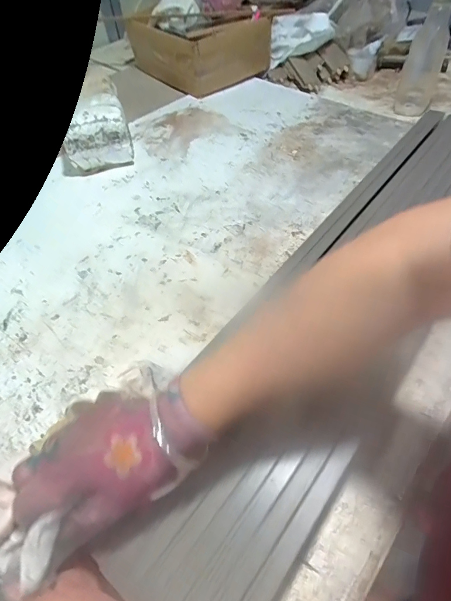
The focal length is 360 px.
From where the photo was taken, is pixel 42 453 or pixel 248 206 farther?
pixel 248 206

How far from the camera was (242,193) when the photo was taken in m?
0.679

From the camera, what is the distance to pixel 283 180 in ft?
2.315

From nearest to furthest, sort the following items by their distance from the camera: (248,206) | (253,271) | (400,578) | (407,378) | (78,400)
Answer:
(78,400) < (407,378) < (253,271) < (248,206) < (400,578)

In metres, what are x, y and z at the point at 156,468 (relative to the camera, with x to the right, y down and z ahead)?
(-0.048, 0.117, 0.252)

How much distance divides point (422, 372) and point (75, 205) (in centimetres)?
62.6

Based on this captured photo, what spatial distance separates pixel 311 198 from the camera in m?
0.661

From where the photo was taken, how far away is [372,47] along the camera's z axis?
1.033m

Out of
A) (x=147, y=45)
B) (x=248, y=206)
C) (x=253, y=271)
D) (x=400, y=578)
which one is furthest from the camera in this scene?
(x=147, y=45)

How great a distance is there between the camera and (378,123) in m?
0.834

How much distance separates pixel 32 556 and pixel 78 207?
22.47 inches

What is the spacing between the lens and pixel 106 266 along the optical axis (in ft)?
1.866

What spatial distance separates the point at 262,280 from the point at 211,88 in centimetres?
72.3

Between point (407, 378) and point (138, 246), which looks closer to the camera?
point (407, 378)

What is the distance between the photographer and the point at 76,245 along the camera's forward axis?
0.603 meters

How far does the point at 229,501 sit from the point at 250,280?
0.310 m

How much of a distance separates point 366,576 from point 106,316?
0.408 meters

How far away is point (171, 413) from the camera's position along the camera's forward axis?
0.842 feet

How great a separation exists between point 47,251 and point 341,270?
51.3 centimetres

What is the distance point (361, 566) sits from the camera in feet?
1.025

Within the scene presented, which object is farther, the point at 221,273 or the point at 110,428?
the point at 221,273

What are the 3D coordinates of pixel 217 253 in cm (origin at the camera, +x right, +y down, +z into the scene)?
(-1.3, -7.5, 57.6)

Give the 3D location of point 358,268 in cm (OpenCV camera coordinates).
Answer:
(9.1, -2.2, 24.9)
